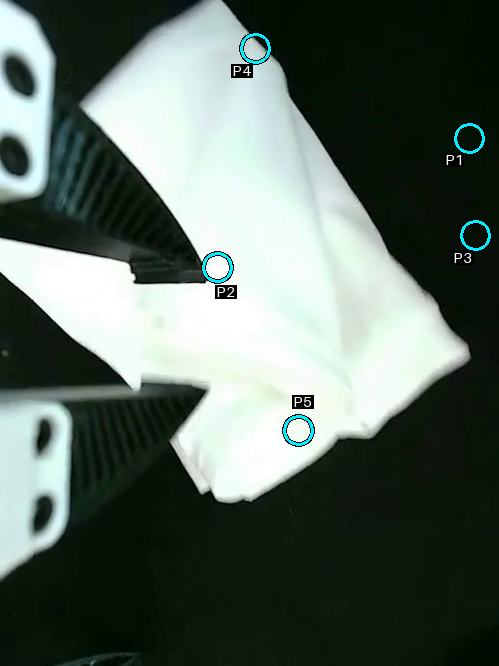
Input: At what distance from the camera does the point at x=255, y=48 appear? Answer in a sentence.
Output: It's 7.9 inches away.
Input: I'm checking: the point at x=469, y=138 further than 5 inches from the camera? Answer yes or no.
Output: yes
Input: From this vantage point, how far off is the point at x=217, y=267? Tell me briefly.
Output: Somewhere near 7.6 inches.
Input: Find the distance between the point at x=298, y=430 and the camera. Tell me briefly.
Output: Roughly 7.8 inches from the viewpoint.
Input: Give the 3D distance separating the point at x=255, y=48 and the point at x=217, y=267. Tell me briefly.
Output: Straight line: 3.7 inches.
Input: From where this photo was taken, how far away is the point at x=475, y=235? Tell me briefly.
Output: 7.6 inches, roughly.
